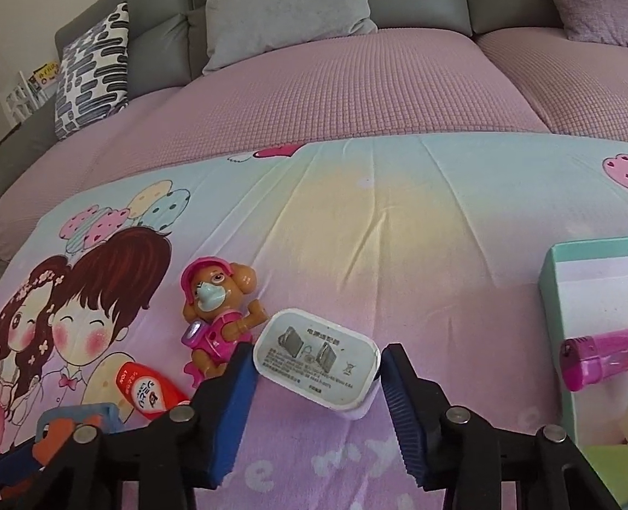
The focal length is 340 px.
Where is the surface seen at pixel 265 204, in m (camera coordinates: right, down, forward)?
(-0.038, -0.040, 0.262)

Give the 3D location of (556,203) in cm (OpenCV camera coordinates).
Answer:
(16.6, -3.7, 18.5)

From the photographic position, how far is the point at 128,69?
2.768ft

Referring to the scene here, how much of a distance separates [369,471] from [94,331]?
22.4 cm

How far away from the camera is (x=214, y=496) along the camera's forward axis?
0.131 m

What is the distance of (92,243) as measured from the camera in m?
0.303

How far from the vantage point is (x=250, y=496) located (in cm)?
12.8

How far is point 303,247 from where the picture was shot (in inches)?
8.69

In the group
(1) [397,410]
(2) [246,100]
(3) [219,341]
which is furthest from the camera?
(2) [246,100]

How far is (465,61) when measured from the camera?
0.412m

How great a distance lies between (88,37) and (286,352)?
1.216 metres

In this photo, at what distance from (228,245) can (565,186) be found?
255mm

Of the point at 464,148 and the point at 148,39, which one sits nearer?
the point at 464,148

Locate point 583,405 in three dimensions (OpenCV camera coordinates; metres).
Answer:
(0.123, 0.068, 0.105)

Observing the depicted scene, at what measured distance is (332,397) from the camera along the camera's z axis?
0.324 feet

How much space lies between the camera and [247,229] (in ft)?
0.812

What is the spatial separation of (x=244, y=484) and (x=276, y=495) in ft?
0.056

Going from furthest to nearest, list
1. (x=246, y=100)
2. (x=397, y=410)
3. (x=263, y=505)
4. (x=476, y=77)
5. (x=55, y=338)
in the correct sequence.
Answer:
(x=246, y=100), (x=476, y=77), (x=55, y=338), (x=263, y=505), (x=397, y=410)

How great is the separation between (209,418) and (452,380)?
0.372ft

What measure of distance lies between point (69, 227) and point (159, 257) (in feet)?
0.713

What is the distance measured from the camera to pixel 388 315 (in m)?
0.174

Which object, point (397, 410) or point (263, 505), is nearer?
point (397, 410)

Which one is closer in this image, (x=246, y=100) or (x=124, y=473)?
(x=124, y=473)
